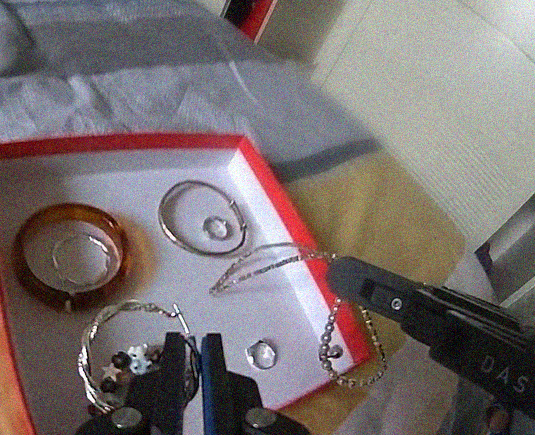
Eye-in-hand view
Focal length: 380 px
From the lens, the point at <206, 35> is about 518 millimeters away.
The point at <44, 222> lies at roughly 210 millimeters from the camera.
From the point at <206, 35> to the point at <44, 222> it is 418 millimeters.
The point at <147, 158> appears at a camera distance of 276 millimeters.
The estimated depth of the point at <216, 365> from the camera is 96 millimeters.
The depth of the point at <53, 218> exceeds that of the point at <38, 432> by 79 millimeters.
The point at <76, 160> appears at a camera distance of 239 millimeters.
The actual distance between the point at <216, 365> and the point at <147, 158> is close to 214 millimeters.
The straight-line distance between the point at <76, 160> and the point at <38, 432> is 181 millimeters.
